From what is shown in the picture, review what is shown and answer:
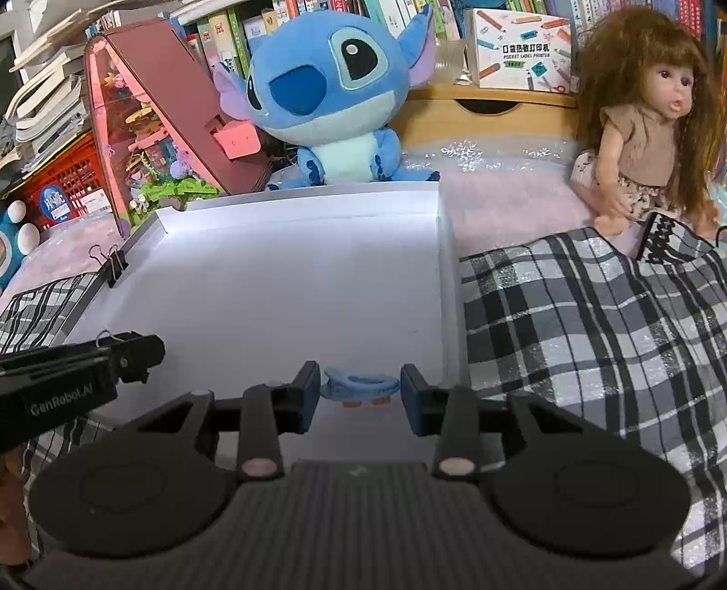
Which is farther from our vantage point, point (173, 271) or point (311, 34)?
point (173, 271)

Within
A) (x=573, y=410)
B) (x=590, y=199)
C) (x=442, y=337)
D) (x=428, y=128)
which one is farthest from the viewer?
(x=428, y=128)

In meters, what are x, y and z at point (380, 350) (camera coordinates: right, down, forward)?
(0.012, 0.036, 0.196)

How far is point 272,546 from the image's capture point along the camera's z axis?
0.04 meters

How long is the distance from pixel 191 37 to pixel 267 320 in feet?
1.20

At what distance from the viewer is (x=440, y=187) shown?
10.42 inches

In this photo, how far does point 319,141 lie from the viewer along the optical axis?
10.54 inches

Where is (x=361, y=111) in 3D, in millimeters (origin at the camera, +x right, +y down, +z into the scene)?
(1, -139, 240)

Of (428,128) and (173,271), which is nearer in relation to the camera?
(173,271)

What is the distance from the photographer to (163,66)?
9.39 inches

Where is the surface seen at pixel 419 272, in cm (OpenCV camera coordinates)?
(4.2, -1.2, 23.6)

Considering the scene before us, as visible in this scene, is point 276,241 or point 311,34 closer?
point 311,34

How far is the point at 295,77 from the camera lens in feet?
0.70

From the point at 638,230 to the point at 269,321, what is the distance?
0.33m

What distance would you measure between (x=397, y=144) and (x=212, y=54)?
272mm

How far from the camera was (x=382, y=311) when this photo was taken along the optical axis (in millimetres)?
216

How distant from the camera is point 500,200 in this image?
0.29 metres

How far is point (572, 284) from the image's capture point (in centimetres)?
19.5

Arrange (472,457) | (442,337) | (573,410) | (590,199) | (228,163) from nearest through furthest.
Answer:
1. (472,457)
2. (573,410)
3. (442,337)
4. (590,199)
5. (228,163)

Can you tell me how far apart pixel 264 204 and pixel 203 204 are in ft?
0.23

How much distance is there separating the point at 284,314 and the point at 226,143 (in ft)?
0.65

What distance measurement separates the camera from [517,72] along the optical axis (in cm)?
29.0

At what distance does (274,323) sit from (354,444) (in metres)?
0.10
